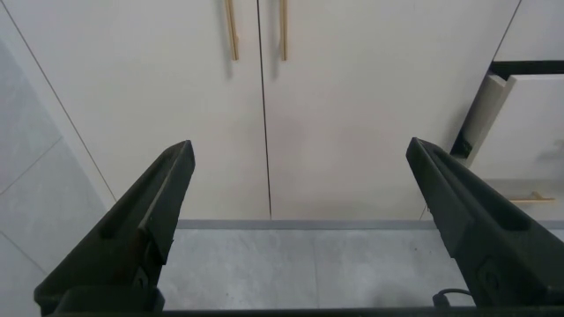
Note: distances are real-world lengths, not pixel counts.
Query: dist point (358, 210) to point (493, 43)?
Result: approx 45.8 centimetres
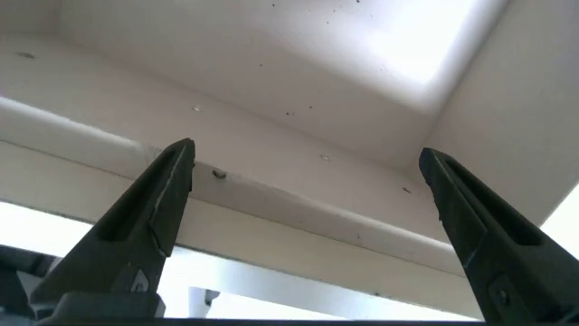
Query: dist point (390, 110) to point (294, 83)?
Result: approx 9.8 centimetres
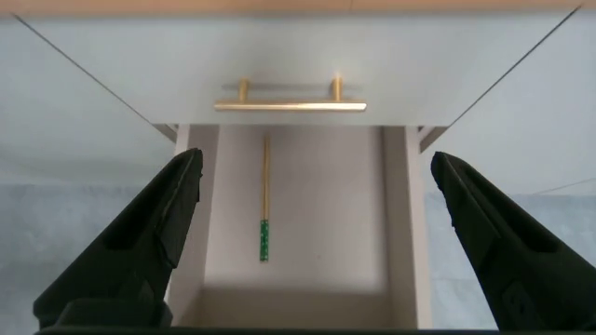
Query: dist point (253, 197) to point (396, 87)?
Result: approx 33.8 centimetres
